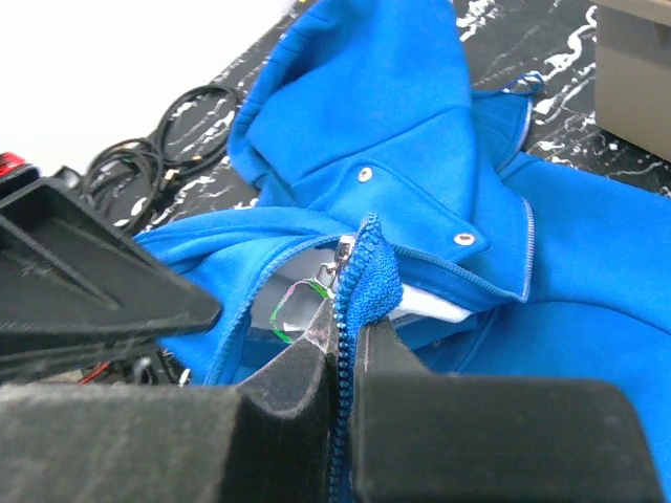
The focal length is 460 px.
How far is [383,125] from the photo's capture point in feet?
1.294

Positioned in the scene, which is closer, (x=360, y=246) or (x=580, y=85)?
(x=360, y=246)

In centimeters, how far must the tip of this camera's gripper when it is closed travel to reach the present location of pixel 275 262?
3.6

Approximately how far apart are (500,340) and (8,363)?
0.275 m

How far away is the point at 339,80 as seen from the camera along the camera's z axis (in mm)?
448

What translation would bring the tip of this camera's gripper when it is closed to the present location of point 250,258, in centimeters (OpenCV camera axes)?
(-3.9, -1.7, 2.8)

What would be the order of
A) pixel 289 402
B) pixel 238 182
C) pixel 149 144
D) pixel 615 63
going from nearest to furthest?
pixel 289 402 < pixel 615 63 < pixel 238 182 < pixel 149 144

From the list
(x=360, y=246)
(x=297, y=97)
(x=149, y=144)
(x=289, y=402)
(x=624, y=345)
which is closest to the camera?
(x=289, y=402)

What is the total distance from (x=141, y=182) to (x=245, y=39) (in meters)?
0.269

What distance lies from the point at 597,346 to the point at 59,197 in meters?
0.277

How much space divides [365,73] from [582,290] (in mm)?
271

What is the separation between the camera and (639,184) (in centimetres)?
35.7

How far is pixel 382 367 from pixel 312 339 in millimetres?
24

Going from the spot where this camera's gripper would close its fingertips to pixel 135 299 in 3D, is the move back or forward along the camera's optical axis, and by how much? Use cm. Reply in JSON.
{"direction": "forward", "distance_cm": 2.4}

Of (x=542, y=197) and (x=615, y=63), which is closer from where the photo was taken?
(x=615, y=63)

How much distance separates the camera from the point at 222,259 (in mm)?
189

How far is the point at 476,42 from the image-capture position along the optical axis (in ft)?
1.650

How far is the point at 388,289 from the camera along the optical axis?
0.377 ft

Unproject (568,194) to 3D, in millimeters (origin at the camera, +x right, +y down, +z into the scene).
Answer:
(187, -46, 347)

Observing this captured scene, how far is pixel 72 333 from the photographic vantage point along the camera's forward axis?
15.5 centimetres

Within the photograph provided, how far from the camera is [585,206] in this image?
13.13 inches

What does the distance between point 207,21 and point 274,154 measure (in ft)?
1.200

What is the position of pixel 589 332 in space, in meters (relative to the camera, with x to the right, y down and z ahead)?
(0.154, 0.049, 0.261)

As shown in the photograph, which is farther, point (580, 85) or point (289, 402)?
point (580, 85)

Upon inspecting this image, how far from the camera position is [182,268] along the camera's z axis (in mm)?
194

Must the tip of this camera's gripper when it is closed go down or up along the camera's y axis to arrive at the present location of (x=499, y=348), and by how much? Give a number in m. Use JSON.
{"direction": "down", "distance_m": 0.050}

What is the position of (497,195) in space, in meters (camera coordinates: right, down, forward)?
(0.124, -0.043, 0.339)
